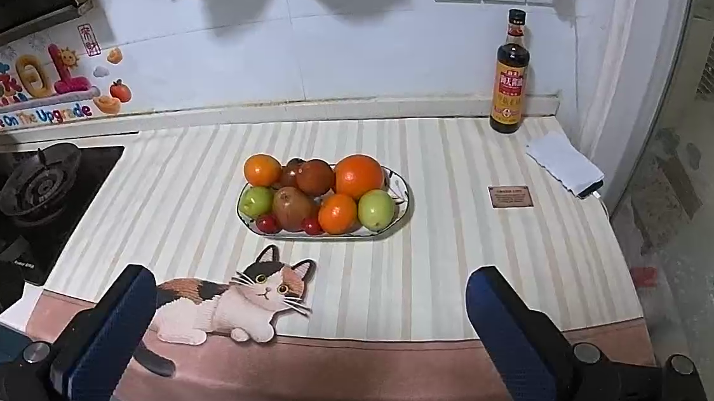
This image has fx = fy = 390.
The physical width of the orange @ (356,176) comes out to 0.079 m.
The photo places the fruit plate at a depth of 0.622 m.
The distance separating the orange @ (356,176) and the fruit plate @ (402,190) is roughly 0.088 m.
